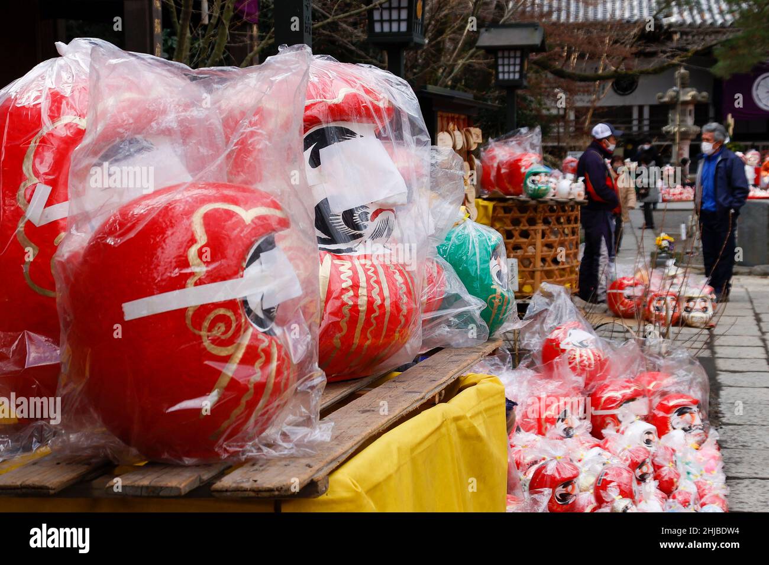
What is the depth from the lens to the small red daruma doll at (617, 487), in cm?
322.5
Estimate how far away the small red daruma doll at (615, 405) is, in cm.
408.6
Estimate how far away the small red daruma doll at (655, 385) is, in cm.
435.9
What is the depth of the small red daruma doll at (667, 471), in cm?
356.1
